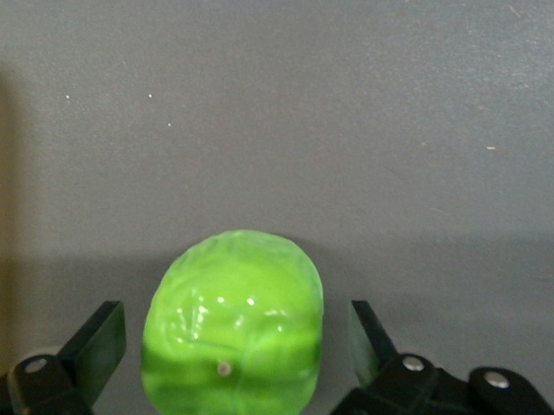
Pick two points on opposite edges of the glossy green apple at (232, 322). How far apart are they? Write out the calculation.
Actual span ≈ 6.1 cm
Edge pixels: (146, 322), (321, 322)
Apparent span = 321 - 146 = 175 px
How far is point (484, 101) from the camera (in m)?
0.18
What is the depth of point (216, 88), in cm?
18.9
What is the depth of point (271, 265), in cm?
13.2
